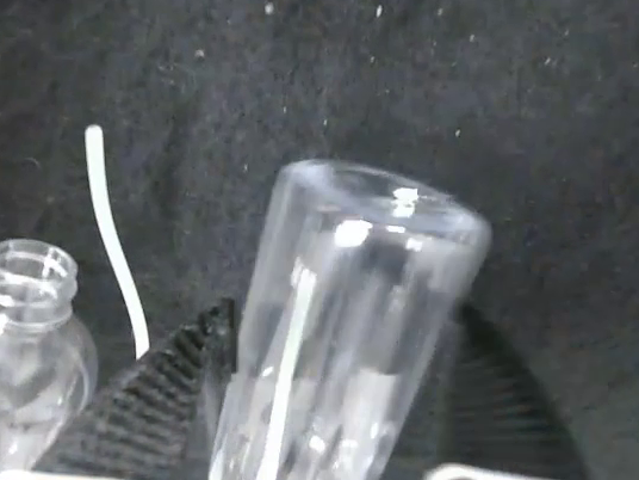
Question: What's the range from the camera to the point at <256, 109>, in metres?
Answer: about 0.128 metres

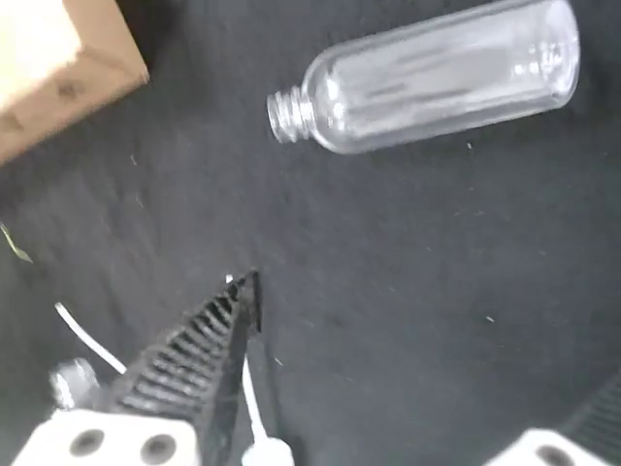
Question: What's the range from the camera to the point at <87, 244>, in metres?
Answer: about 0.233 metres

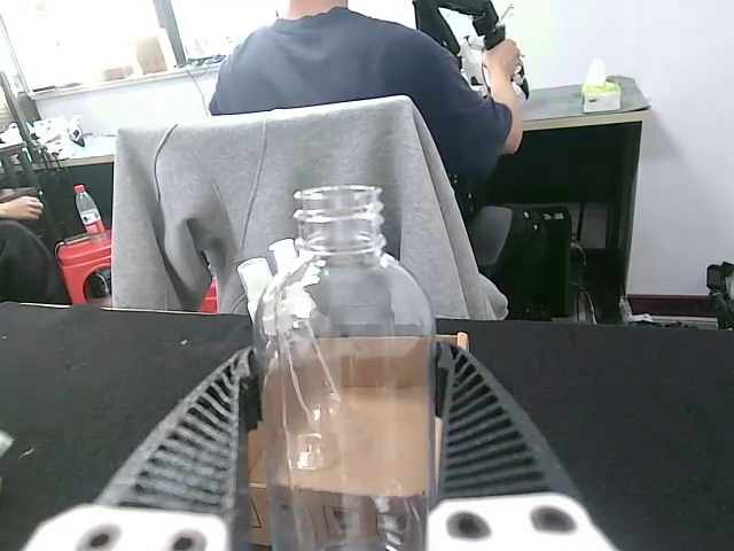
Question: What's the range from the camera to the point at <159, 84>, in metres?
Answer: about 1.624 metres

